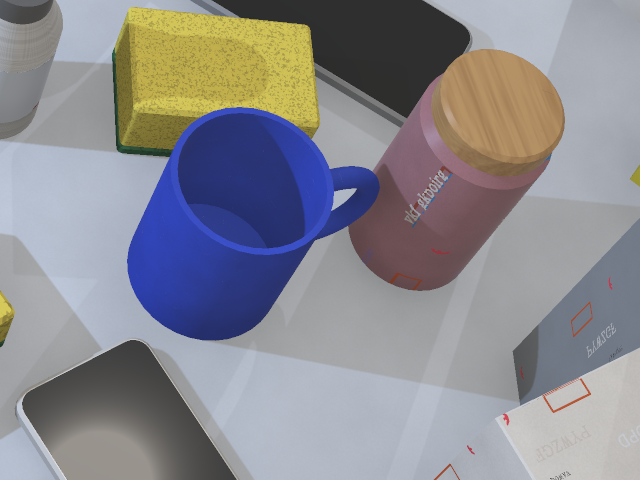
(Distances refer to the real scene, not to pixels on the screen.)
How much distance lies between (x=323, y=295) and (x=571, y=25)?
23.3cm

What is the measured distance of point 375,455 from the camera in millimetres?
804

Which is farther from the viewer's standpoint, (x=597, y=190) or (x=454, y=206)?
(x=597, y=190)

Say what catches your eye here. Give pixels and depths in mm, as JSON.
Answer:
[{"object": "jar", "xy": [458, 168], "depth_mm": 760}, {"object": "mug", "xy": [244, 204], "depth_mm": 827}]

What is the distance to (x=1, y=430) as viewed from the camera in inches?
29.75

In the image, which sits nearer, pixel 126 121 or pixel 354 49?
pixel 126 121

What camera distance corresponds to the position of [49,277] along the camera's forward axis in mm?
796

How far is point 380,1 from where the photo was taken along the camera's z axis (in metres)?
0.919

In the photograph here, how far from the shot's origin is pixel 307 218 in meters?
0.784

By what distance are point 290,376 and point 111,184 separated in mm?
122

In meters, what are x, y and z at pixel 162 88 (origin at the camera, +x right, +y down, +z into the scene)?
(-0.072, -0.069, 0.814)

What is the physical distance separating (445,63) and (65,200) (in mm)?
217

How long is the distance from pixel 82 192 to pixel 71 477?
0.468 feet

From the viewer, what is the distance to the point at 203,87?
821 millimetres

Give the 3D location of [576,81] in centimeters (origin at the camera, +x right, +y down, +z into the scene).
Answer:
(13.6, -8.4, 94.6)

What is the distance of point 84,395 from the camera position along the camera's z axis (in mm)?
766

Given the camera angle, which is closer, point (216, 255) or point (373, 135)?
point (216, 255)

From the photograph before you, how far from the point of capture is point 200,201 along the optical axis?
32.73 inches
